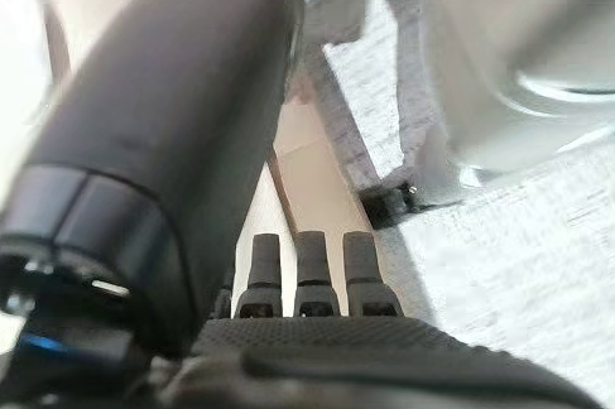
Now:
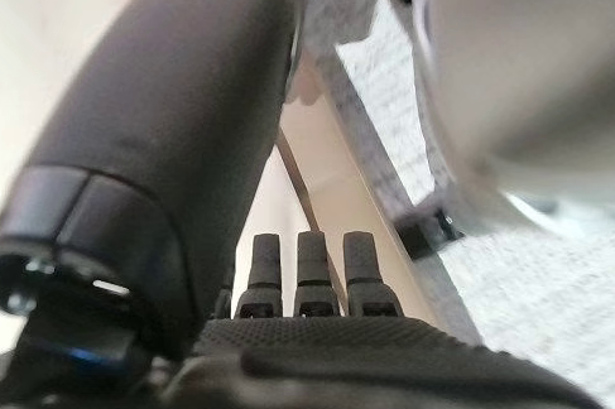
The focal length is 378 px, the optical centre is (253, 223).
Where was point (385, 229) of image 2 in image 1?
[347, 197]
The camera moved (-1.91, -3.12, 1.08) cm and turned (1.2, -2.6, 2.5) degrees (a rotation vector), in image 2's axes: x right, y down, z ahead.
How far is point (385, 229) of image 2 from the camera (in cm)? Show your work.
Match in image 1: (347, 197)
Lens distortion: small
Corrected for the turn = (347, 197) rotated by (-1.2, 2.6, -2.5) degrees = (364, 200)
Parallax in y = 200 − 229 = -29 px
Pixels from centre = 200 − 223 = -23 px
Depth = (focal length × move down − pixels from centre × move ahead) / parallax = (378 × (-3.12) − (-23) × 1.08) / (-29) = (-1179.36 − (-24.84)) / (-29) = -1154.52 / (-29) = 39.8 cm
